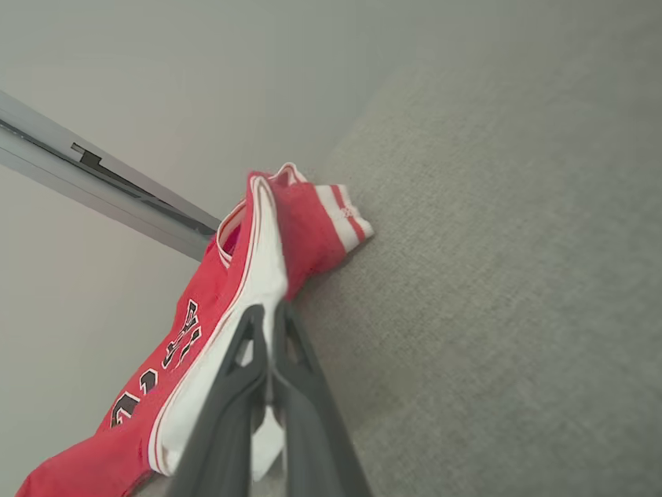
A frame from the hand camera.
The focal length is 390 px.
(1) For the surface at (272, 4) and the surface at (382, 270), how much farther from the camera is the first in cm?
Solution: by 19.5 cm
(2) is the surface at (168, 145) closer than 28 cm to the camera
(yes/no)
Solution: No
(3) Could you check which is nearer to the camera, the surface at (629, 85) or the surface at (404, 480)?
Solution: Closer: the surface at (404, 480)
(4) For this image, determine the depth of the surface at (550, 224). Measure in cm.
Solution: It's 15.3 cm away.
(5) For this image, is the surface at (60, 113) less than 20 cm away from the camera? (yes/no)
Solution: No
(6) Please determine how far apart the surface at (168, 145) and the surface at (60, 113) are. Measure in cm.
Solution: Roughly 12.1 cm.
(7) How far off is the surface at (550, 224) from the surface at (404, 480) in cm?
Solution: Somewhere around 10.4 cm.
